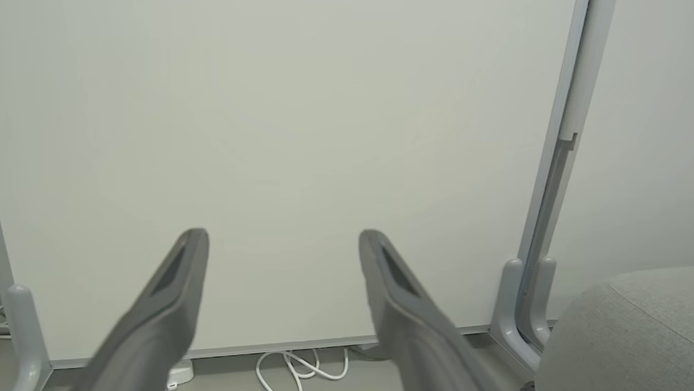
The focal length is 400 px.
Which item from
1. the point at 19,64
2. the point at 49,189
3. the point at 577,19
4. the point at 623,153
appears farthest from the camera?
the point at 623,153

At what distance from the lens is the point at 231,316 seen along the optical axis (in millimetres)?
746

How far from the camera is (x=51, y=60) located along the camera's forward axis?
0.538m

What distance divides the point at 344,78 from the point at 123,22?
346 mm

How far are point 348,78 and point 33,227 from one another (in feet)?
1.914

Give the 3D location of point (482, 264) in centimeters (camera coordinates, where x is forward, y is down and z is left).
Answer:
(86.2, 14.4, -28.1)

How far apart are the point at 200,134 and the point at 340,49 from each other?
263 millimetres

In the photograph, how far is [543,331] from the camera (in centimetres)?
91.9

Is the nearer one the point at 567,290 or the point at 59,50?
the point at 59,50

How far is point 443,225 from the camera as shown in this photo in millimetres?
805

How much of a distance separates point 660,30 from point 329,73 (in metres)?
0.618

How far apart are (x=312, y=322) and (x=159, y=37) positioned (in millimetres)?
586

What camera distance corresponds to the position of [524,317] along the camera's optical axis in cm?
93.6

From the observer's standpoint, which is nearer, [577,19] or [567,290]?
[577,19]

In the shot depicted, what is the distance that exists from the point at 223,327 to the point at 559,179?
729 mm

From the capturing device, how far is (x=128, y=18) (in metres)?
0.551

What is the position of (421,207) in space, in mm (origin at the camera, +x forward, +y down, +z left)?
(778, 23, -140)

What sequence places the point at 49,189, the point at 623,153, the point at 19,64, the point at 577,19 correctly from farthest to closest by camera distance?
the point at 623,153 → the point at 577,19 → the point at 49,189 → the point at 19,64

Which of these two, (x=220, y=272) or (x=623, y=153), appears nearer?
(x=220, y=272)

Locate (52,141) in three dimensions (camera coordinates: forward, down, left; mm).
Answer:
(569, -86, 460)

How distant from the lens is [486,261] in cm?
86.3

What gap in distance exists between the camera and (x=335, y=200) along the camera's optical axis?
728mm

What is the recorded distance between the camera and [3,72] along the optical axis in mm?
524
